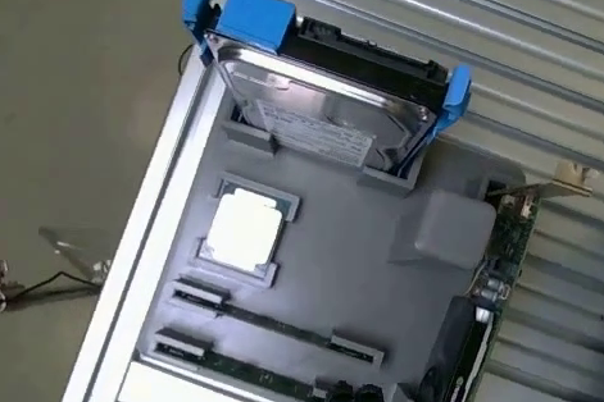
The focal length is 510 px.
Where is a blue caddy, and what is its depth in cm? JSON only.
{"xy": [253, 16], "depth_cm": 19.3}
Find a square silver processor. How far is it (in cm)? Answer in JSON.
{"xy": [245, 229], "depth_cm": 33.2}
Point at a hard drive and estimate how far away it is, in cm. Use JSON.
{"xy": [323, 113], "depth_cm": 23.5}
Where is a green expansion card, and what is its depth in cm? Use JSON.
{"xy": [502, 254], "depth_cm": 29.1}
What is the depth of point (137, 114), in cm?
123.6
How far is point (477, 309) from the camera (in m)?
0.276
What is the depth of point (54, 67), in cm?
124.0
